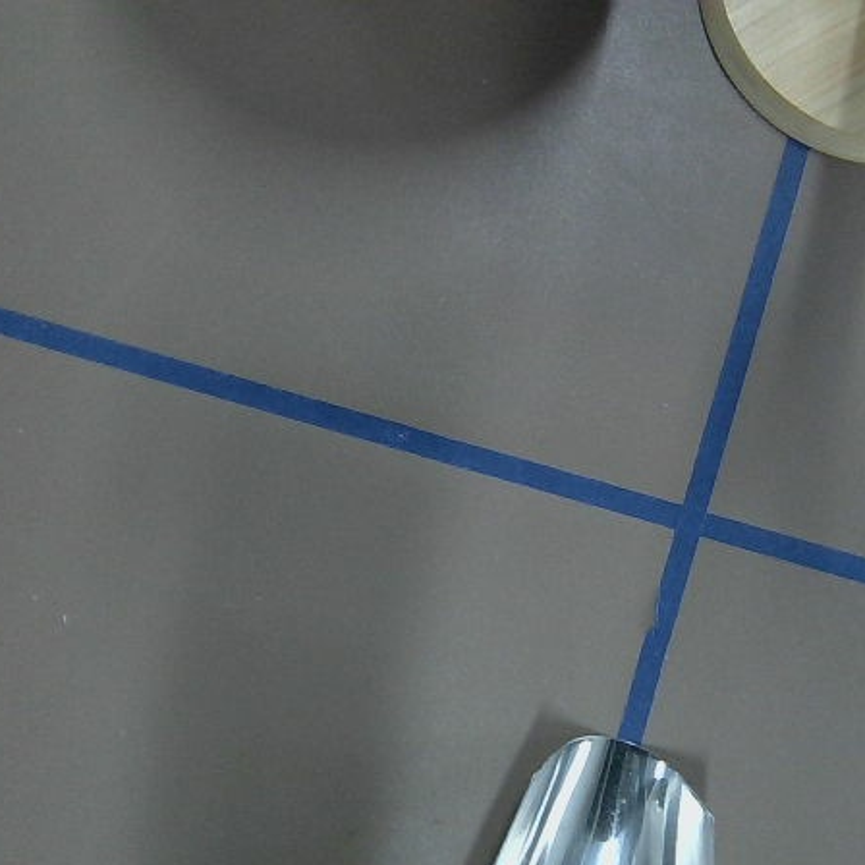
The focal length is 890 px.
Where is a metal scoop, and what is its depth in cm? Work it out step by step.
Position in the image: (609, 844)
Edges: (508, 831), (711, 831)
Apparent span = 711 − 508 = 203 px
Physical span ≈ 7.7 cm
Distance from the camera = focal length × physical span / apparent span = 890 × 7.7 / 203 = 33.8 cm
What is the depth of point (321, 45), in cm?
35.1
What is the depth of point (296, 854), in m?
0.339
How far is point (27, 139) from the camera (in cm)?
34.3
